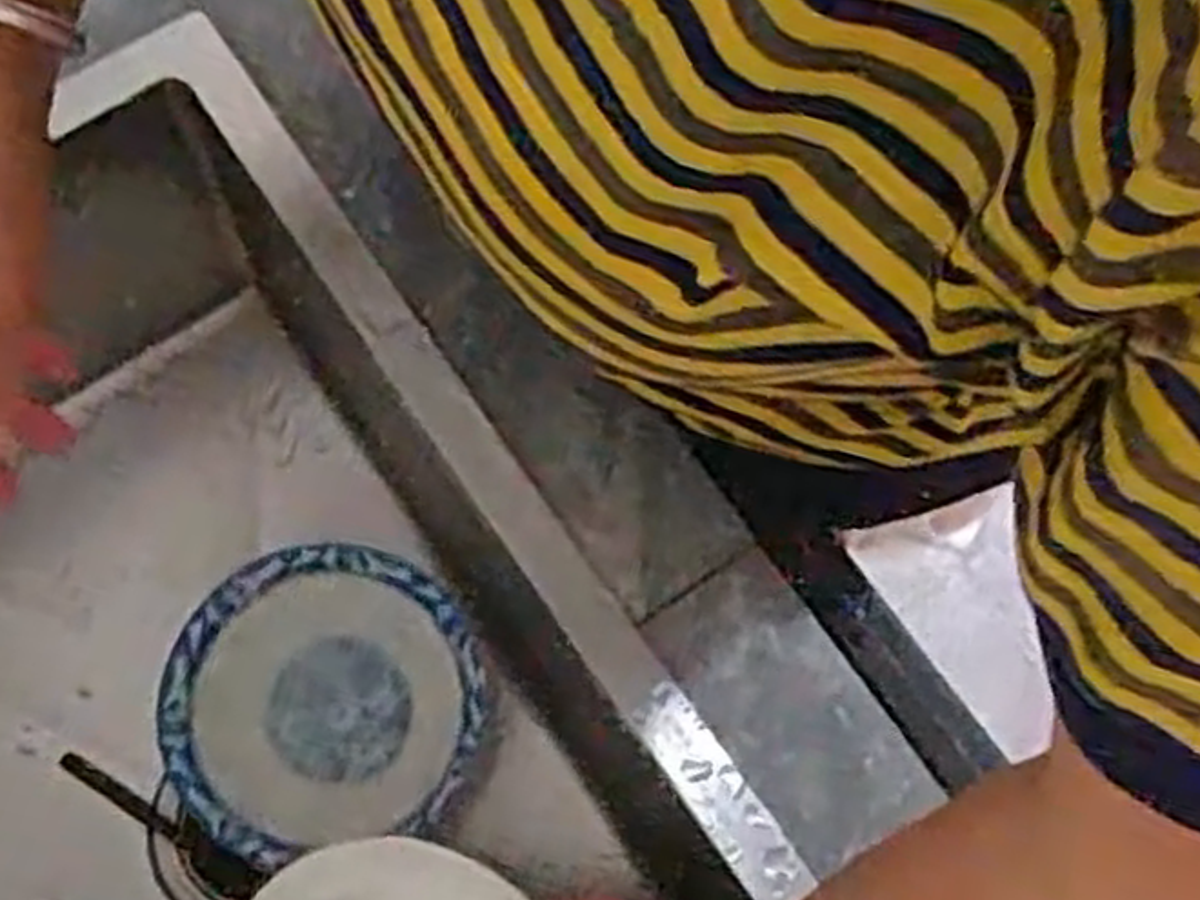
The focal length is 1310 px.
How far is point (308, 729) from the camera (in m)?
0.638
